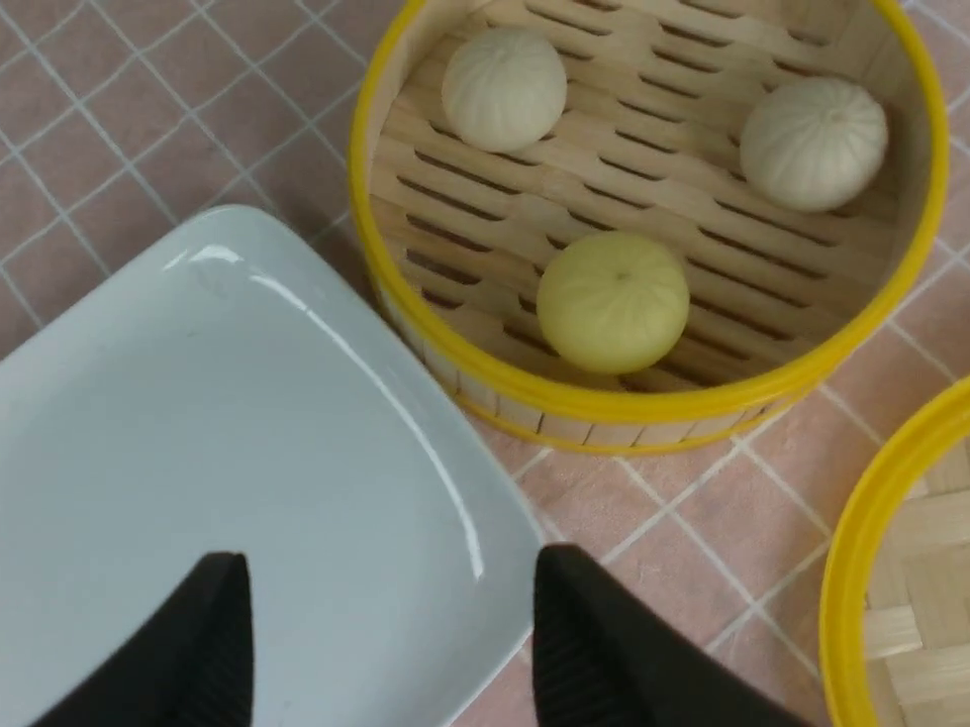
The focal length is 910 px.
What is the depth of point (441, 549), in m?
0.38
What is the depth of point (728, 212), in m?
0.39
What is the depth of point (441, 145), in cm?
41.9
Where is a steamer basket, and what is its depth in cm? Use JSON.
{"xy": [469, 215], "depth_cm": 40.7}
